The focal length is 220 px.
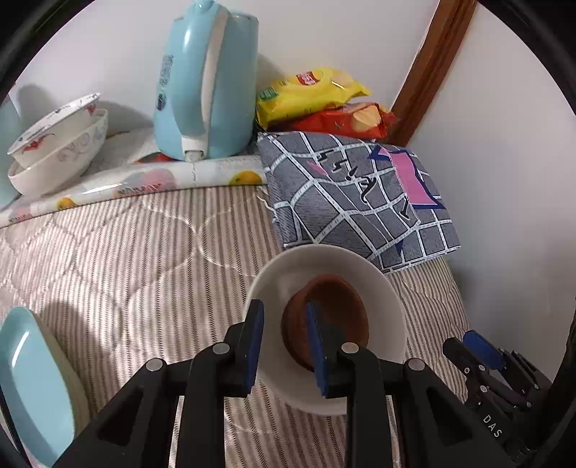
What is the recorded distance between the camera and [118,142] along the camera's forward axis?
267 mm

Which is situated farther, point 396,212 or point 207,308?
point 396,212

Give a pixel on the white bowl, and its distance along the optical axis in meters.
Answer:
[382, 288], 0.166 meters

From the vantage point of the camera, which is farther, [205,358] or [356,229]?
[356,229]

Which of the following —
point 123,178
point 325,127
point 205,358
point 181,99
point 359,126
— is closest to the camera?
point 205,358

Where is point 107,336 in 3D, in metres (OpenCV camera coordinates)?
(-0.157, 0.076, 0.139)

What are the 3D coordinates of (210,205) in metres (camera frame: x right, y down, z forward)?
(-0.085, -0.051, 0.238)

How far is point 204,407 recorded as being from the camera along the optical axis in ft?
0.159

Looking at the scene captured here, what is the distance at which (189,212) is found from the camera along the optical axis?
0.744ft

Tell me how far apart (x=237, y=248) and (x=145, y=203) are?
0.129 m

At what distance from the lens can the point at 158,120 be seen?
8.42 inches

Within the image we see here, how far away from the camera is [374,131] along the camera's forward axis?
0.788 ft

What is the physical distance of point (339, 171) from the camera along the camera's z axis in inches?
9.47

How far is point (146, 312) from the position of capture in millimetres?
162

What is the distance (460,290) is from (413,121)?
15.80 inches

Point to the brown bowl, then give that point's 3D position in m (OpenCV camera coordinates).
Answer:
(338, 306), at (0.041, 0.042, 0.160)

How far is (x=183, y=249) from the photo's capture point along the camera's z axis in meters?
0.203

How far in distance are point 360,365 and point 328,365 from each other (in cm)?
1.2

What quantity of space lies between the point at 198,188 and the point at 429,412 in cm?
28.2

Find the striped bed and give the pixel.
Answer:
(126, 252)
